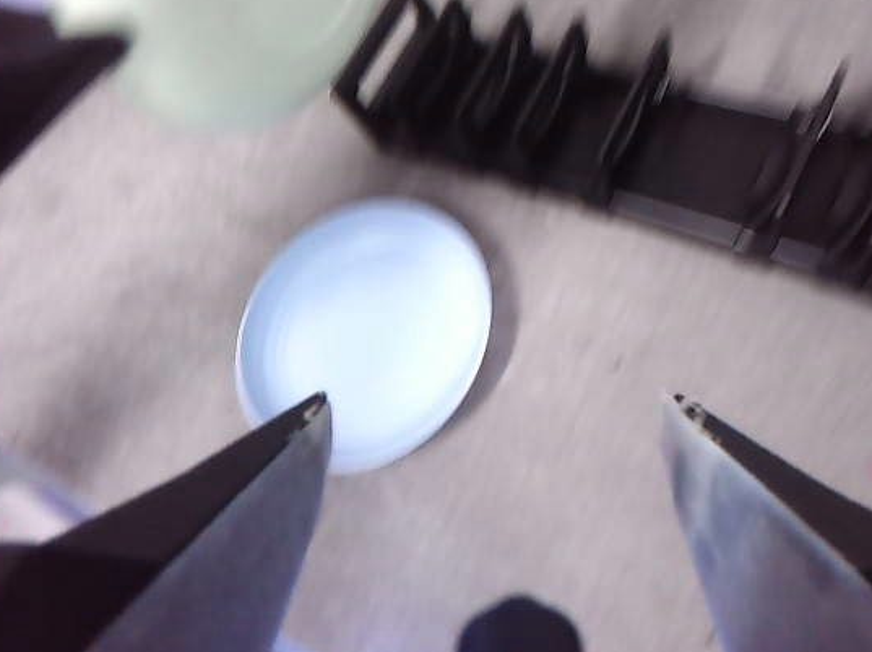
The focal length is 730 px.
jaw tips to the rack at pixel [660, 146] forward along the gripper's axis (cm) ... 41.0
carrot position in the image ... No carrot in this image
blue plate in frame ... Yes
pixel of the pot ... Pot not found
